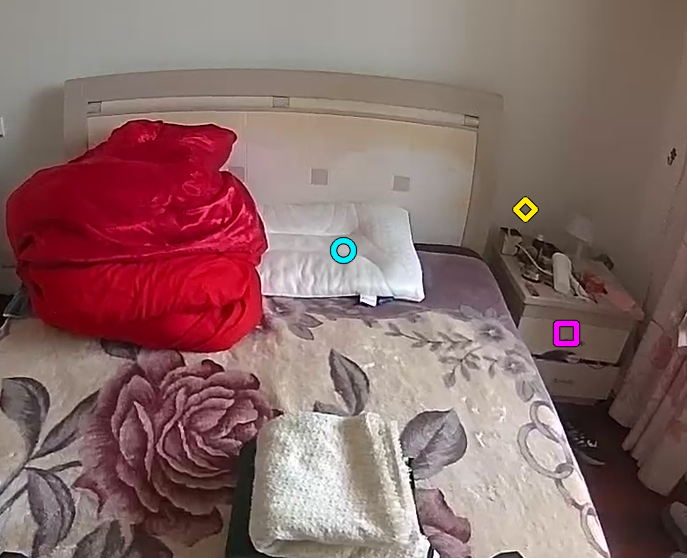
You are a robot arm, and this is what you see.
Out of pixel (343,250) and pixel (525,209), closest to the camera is pixel (343,250).
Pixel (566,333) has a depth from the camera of 202 centimetres.
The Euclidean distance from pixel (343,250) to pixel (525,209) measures 90 centimetres.
